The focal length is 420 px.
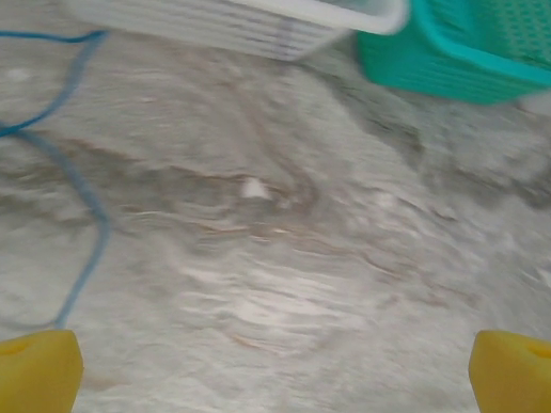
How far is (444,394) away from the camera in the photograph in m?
0.354

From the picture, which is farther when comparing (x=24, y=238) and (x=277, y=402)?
(x=277, y=402)

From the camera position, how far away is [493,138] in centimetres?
49.7

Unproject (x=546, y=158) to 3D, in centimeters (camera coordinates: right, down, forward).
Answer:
(34.9, -6.2, 53.9)

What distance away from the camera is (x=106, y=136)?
28.3cm

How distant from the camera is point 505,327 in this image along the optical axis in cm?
41.2

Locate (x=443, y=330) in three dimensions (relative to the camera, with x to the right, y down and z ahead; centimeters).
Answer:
(14.9, 10.9, 37.4)

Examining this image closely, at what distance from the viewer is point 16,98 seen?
262 mm

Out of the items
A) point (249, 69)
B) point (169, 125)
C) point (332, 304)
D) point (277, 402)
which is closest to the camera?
point (277, 402)

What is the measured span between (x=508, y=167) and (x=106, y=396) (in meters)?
0.477

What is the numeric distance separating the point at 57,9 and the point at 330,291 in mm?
291

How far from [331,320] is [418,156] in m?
0.199

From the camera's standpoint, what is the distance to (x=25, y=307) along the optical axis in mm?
234

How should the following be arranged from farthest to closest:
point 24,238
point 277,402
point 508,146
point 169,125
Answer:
point 508,146 > point 169,125 > point 277,402 > point 24,238

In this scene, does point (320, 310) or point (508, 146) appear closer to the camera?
point (320, 310)

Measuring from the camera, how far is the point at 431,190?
42.0 centimetres

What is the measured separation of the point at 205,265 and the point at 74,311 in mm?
86

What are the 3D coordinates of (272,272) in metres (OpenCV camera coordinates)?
(-0.002, 0.049, 0.313)

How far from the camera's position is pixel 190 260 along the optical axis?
11.27 inches

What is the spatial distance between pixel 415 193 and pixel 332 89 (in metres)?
0.129

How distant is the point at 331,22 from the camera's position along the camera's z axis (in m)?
0.269

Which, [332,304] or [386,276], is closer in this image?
[332,304]

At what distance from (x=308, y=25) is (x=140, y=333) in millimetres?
237
